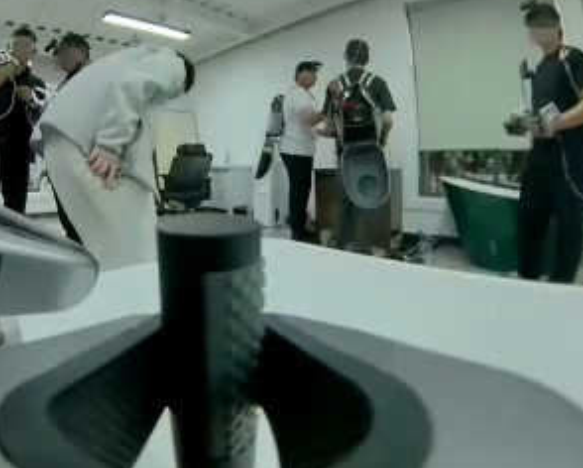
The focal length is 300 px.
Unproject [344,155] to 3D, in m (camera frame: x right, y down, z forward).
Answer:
(0.392, -0.551, 2.150)

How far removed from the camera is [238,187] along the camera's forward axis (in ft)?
13.300

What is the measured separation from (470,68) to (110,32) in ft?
15.420

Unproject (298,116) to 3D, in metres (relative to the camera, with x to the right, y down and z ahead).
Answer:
(0.090, -1.042, 2.568)

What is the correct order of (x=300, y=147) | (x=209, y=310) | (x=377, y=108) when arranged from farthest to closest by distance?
(x=300, y=147), (x=377, y=108), (x=209, y=310)

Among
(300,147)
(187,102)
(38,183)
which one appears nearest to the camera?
(300,147)

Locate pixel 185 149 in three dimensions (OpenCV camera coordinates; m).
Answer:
(-1.466, -1.155, 3.880)

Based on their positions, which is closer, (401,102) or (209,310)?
(209,310)

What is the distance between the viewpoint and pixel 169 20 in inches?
123.37

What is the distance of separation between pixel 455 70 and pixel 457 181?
1.211 metres

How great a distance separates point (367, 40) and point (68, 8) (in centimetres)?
375.3

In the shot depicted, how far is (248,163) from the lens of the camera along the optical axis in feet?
13.709

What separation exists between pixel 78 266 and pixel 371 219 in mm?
2921

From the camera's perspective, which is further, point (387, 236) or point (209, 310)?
point (387, 236)

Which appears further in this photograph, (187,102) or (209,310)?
(187,102)

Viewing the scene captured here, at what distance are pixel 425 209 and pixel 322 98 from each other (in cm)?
174.3

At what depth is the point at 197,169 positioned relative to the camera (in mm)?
3527

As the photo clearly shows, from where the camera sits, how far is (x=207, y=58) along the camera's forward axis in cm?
428.6

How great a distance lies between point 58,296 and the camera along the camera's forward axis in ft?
0.352

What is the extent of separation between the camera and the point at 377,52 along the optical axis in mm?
2994

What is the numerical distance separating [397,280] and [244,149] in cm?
396.5

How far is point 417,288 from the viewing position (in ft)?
2.079

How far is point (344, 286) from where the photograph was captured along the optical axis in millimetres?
658
